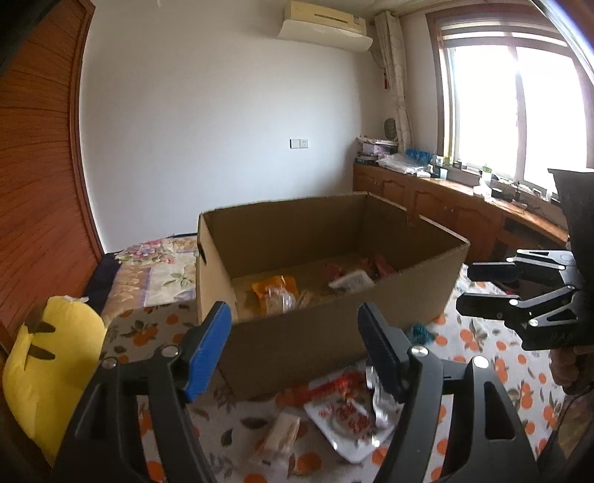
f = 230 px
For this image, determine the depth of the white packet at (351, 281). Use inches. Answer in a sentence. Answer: Relative to the camera, the white packet at (351, 281) sits at a depth of 12.6 inches.
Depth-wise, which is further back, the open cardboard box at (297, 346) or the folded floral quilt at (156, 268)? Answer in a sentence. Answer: Between the open cardboard box at (297, 346) and the folded floral quilt at (156, 268), the greater distance from the camera belongs to the folded floral quilt.
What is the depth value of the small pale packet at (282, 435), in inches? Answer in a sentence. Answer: From the lens, the small pale packet at (282, 435) is about 5.8 inches away.
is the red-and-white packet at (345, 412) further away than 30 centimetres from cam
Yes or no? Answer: no
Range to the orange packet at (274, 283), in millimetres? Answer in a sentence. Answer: The range from the camera to the orange packet at (274, 283) is 346 millimetres.
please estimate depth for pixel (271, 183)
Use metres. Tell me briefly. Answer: The depth of pixel (271, 183) is 1.983 metres.
